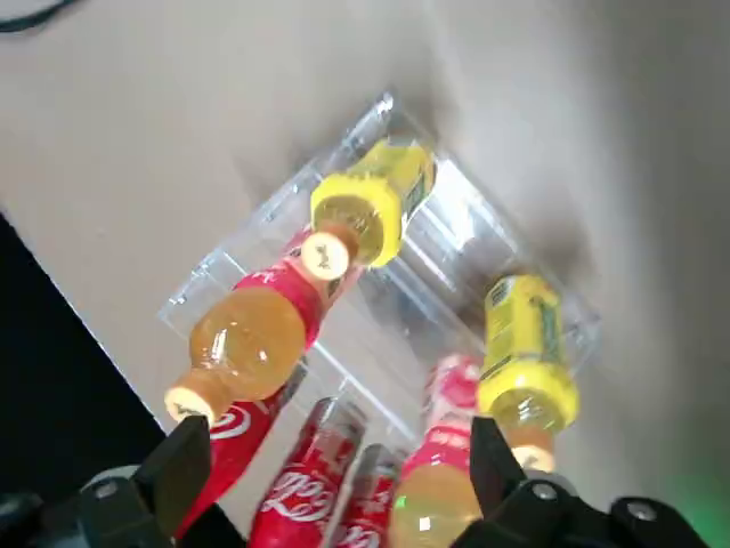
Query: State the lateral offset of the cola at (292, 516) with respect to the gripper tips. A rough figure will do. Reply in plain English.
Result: 44 mm to the left or so.
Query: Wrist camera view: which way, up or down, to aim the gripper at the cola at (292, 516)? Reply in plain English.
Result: Move the hand down.
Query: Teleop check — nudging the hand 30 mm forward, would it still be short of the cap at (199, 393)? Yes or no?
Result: yes
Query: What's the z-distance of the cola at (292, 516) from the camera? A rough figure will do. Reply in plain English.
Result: The camera is 295 mm from the cola at (292, 516).
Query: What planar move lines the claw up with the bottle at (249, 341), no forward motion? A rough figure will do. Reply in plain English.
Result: The move is 61 mm to the left and 3 mm up.
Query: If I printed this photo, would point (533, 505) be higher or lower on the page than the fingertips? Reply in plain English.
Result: In the photo, point (533, 505) appears lower than the fingertips.
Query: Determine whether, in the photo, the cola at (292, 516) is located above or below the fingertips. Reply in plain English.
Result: The cola at (292, 516) appears below the fingertips in the photo.
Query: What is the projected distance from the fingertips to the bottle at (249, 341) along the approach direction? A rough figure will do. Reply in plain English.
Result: About 98 mm along the axis.
